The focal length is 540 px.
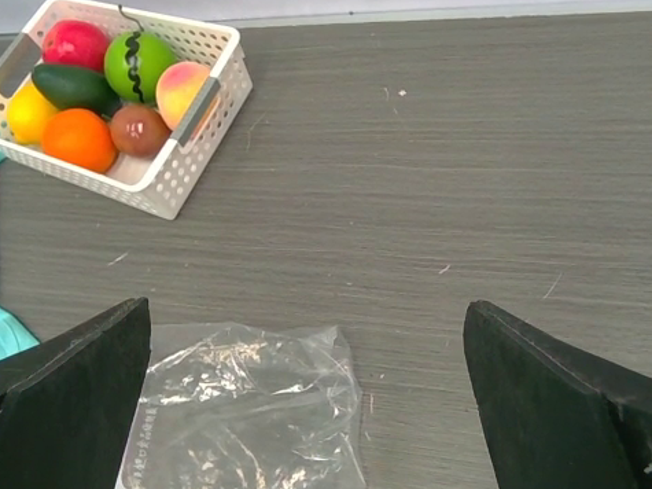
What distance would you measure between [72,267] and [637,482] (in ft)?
1.99

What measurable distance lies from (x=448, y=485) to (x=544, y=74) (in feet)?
1.35

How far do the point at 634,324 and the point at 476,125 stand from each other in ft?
0.78

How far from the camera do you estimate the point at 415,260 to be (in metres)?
0.51

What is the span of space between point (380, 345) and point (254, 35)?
42.8cm

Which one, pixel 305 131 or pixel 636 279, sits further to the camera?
pixel 305 131

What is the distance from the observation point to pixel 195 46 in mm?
610

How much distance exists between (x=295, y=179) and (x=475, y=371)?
0.45 metres

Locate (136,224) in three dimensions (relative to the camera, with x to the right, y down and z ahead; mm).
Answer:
(-210, -22, 591)

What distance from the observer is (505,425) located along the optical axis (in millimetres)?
119

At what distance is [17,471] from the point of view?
0.270 ft

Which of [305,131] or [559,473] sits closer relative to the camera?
[559,473]

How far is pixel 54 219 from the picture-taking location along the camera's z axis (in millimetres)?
620

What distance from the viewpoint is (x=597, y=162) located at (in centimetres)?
50.8

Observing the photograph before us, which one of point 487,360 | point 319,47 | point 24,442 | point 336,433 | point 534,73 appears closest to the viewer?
point 24,442

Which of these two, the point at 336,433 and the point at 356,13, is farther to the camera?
the point at 356,13

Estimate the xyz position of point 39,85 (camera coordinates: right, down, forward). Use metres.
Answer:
(-0.329, -0.182, 0.606)

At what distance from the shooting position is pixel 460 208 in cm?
51.8

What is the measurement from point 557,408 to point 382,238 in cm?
43.0

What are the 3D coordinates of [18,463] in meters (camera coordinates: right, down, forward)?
(-0.048, 0.034, 0.083)

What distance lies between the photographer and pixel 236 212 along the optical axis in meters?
0.57

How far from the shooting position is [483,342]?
5.25 inches

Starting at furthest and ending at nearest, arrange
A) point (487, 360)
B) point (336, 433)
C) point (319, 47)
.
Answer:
point (319, 47) → point (336, 433) → point (487, 360)
